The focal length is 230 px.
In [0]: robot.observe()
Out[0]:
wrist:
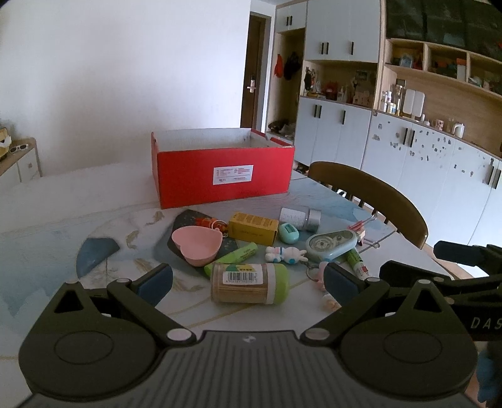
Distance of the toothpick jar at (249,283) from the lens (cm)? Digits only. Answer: 23.0
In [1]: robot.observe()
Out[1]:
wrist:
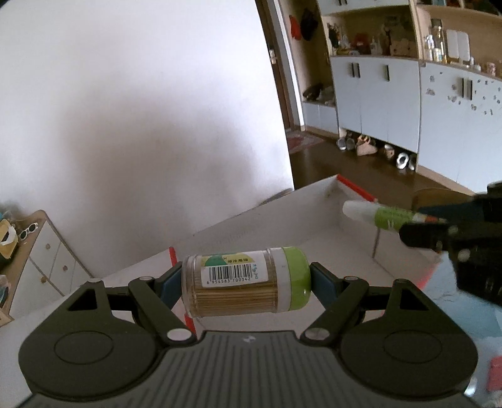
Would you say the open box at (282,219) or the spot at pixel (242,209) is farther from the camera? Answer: spot at pixel (242,209)
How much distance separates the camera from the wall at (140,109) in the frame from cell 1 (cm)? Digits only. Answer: 83.5
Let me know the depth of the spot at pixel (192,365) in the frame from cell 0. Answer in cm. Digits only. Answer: 4.8
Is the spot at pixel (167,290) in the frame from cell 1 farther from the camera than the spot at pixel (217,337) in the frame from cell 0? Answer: Yes
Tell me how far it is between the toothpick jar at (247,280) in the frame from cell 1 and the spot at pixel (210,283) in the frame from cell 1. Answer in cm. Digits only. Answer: 2.0
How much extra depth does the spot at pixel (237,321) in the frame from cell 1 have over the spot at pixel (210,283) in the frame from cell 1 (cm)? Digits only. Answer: 17.1
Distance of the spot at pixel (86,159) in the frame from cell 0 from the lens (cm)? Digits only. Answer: 105.0
